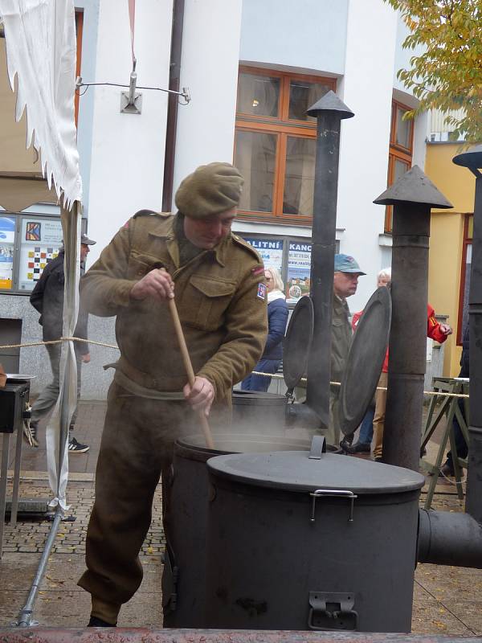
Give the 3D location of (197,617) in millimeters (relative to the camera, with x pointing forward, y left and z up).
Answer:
(2910, 152, -1025)

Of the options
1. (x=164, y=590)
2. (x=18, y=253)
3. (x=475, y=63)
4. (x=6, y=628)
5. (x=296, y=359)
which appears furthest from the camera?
(x=18, y=253)

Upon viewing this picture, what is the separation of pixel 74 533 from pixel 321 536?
3064mm

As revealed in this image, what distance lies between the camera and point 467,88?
9.20 m

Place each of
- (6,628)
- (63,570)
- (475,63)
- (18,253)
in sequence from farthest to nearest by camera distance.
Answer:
(18,253) → (475,63) → (63,570) → (6,628)

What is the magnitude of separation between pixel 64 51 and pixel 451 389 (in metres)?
3.85

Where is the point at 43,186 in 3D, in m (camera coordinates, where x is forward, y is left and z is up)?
(6.21, 1.46, 1.00)

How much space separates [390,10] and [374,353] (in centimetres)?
943

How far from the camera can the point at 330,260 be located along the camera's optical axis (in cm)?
495

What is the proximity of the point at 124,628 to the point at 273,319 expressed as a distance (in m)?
5.92

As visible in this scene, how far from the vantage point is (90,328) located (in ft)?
35.1

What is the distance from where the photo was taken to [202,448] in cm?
284

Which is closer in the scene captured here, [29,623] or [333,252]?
[29,623]

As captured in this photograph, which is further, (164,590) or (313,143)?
(313,143)

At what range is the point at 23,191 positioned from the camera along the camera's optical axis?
6340 mm

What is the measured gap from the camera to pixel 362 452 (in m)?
8.09

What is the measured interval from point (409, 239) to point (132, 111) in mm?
7743

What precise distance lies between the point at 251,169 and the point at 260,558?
402 inches

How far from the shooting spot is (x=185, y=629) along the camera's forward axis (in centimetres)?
173

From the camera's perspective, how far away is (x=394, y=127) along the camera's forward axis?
13.3 m

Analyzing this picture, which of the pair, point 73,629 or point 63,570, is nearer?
point 73,629

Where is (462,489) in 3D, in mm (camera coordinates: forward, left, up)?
(6535, -1720, -1302)

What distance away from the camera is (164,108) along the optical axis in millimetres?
10914
